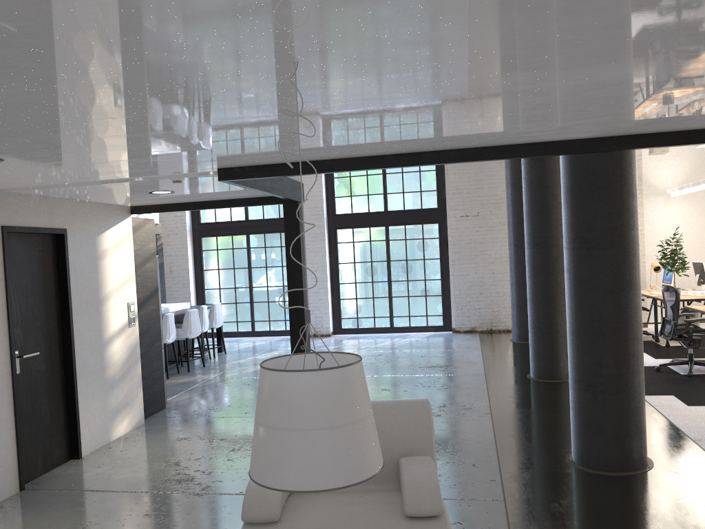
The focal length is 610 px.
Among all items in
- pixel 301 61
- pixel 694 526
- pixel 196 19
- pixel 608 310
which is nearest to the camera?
pixel 196 19

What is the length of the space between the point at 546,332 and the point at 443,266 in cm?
502

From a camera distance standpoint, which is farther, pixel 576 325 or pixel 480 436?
pixel 480 436

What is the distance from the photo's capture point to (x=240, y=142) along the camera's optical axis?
10.6 ft

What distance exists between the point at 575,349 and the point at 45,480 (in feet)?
13.9

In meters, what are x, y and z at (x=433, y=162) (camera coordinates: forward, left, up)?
(3.80, -0.50, 0.69)

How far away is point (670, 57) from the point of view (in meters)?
2.09

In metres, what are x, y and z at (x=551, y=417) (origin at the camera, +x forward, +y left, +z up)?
(5.89, -1.92, -1.38)

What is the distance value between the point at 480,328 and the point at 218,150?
9363mm

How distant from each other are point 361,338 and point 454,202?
10.7 feet

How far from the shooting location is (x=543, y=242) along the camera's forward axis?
24.2 ft

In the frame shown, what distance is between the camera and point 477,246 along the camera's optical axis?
11.9 meters

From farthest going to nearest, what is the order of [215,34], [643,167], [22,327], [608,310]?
[643,167] > [22,327] > [608,310] > [215,34]

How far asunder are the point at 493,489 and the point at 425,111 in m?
2.74

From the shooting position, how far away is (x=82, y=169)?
3825 mm

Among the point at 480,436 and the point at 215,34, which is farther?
the point at 480,436

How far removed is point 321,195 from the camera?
40.9 feet

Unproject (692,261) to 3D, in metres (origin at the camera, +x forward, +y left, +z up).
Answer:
(11.25, -6.27, 0.23)

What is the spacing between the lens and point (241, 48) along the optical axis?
70.1 inches

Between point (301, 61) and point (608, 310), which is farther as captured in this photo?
point (608, 310)

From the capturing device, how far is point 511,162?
10.4 metres

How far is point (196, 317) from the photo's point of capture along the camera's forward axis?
948cm

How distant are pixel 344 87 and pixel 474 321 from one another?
401 inches
